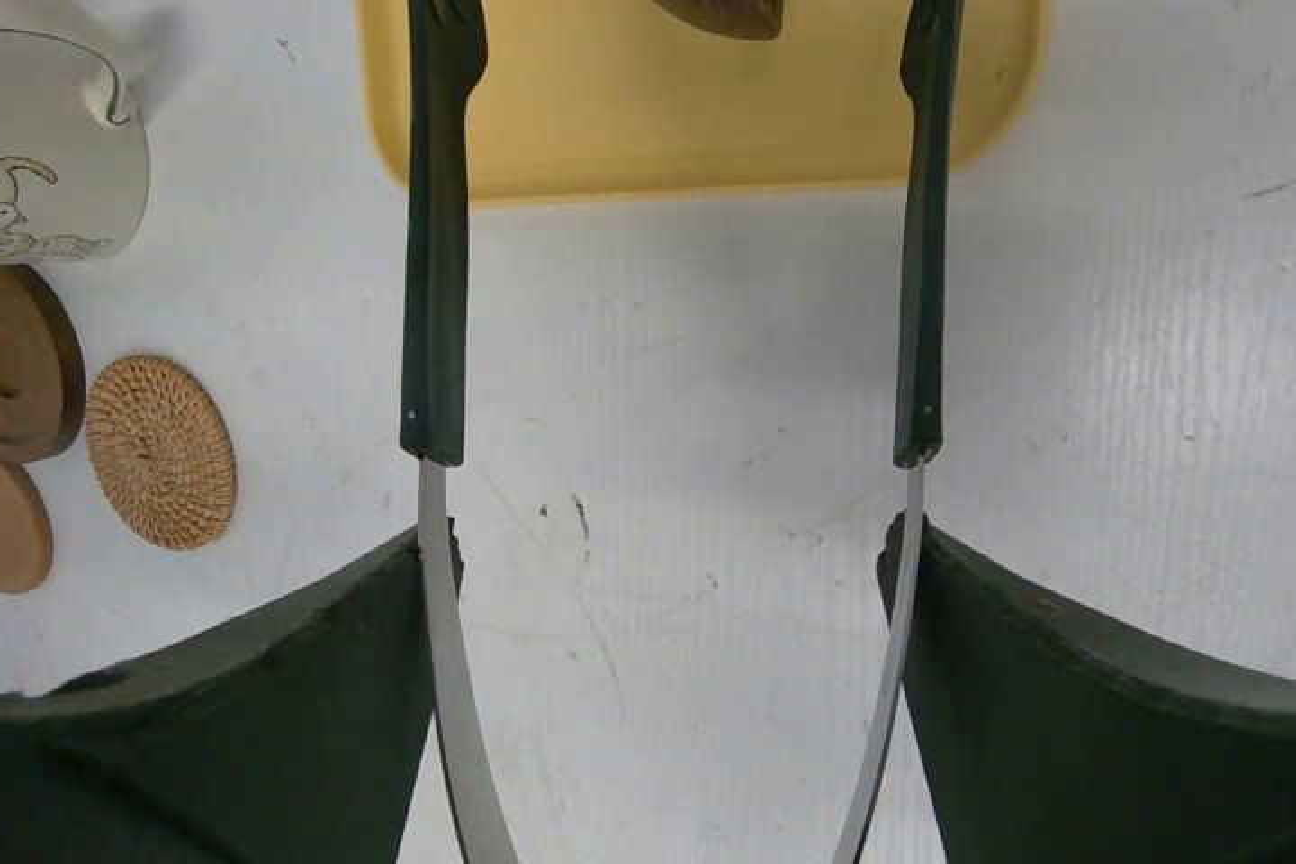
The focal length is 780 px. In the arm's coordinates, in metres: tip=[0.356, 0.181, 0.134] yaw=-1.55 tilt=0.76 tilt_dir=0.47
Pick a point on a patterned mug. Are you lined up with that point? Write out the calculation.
Patterned mug: at (33, 175)
Where the gripper would land if lowered straight down: (812, 424)
Error right in the image: about -0.299 m
Error up in the image: about 0.087 m
Image right, in the arm's axes = (cos(yaw), sin(yaw)) = (cos(-1.55), sin(-1.55)) = (0.021, -1.000)
Image up, in the arm's axes = (-sin(yaw), cos(yaw)) = (1.000, 0.021)
Move = error right * image right + error up * image up = -0.299 * (0.021, -1.000) + 0.087 * (1.000, 0.021) = (0.081, 0.301) m
New position = tip + move = (0.356, 0.181) + (0.081, 0.301) = (0.437, 0.482) m
Length of the move = sqrt(0.081^2 + 0.301^2) = 0.312 m
Lined up (within 0.02 m)? 0.312 >= 0.02, so no
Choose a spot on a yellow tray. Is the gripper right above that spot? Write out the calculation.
Yellow tray: at (630, 107)
Where the gripper would land if lowered straight down: (812, 424)
Error right in the image: about -0.062 m
Error up in the image: about 0.101 m
Image right, in the arm's axes = (cos(yaw), sin(yaw)) = (cos(-1.55), sin(-1.55)) = (0.021, -1.000)
Image up, in the arm's axes = (-sin(yaw), cos(yaw)) = (1.000, 0.021)
Move = error right * image right + error up * image up = -0.062 * (0.021, -1.000) + 0.101 * (1.000, 0.021) = (0.100, 0.064) m
New position = tip + move = (0.356, 0.181) + (0.100, 0.064) = (0.456, 0.245) m
Length of the move = sqrt(0.100^2 + 0.064^2) = 0.119 m
Lined up (within 0.02 m)? 0.119 >= 0.02, so no
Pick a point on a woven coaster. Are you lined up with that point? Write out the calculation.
Woven coaster: at (153, 431)
Where the gripper would land if lowered straight down: (812, 424)
Error right in the image: about -0.318 m
Error up in the image: about -0.024 m
Image right, in the arm's axes = (cos(yaw), sin(yaw)) = (cos(-1.55), sin(-1.55)) = (0.021, -1.000)
Image up, in the arm's axes = (-sin(yaw), cos(yaw)) = (1.000, 0.021)
Move = error right * image right + error up * image up = -0.318 * (0.021, -1.000) + (-0.024) * (1.000, 0.021) = (-0.031, 0.317) m
New position = tip + move = (0.356, 0.181) + (-0.031, 0.317) = (0.325, 0.498) m
Length of the move = sqrt((-0.031)^2 + 0.317^2) = 0.319 m
Lined up (within 0.02 m)? 0.319 >= 0.02, so no
